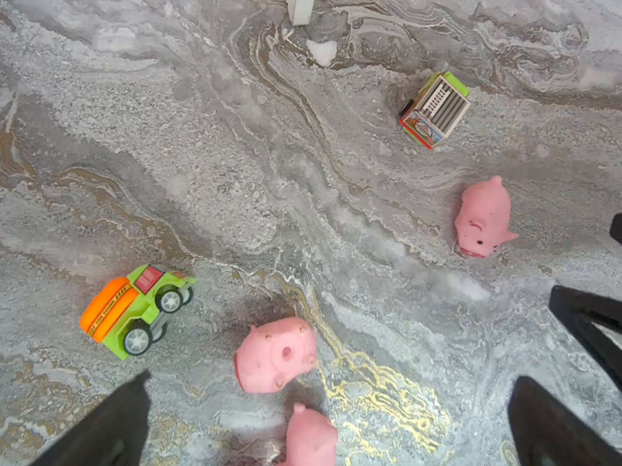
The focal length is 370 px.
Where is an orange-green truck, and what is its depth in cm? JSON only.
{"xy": [135, 311], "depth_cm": 18.7}
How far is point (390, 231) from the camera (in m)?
0.248
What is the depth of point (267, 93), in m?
0.244
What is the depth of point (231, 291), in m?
0.222
